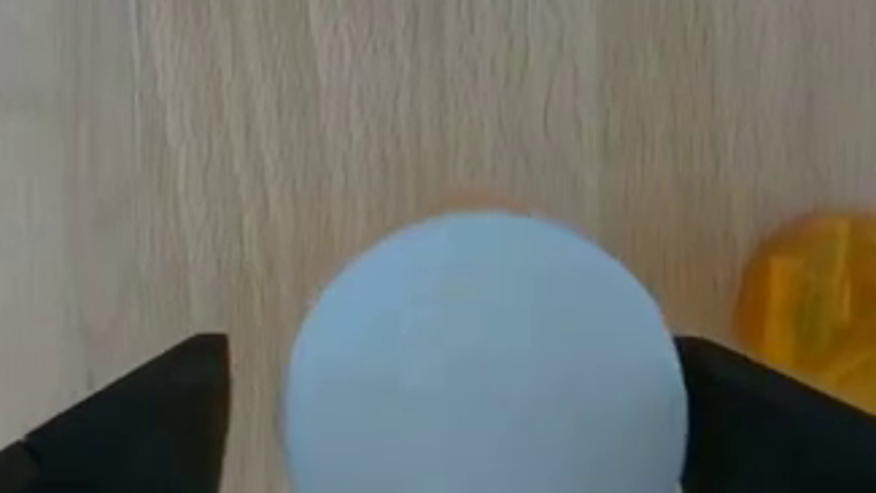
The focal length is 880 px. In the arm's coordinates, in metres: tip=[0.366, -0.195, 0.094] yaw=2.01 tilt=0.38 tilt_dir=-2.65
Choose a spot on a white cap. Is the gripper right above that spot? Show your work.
White cap: at (486, 413)
Where the gripper would land: (446, 389)
Gap right in the picture ≈ 0.002 m
Gap up in the picture ≈ 0.000 m
Picture right, in the arm's axes = (cos(yaw), sin(yaw)) = (cos(2.01), sin(2.01)) = (-0.425, 0.905)
Picture up, in the arm's axes = (-sin(yaw), cos(yaw)) = (-0.905, -0.425)
Move = gap right × picture right + gap up × picture up = 0.002 × (-0.425, 0.905) + 0.000 × (-0.905, -0.425) = (-0.001, 0.002) m
New position = tip + move = (0.366, -0.195) + (-0.001, 0.002) = (0.365, -0.193) m
Distance to move = √((-0.001)² + 0.002²) = 0.002 m
Lined up (within 0.02 m)? 0.002 < 0.02, so yes
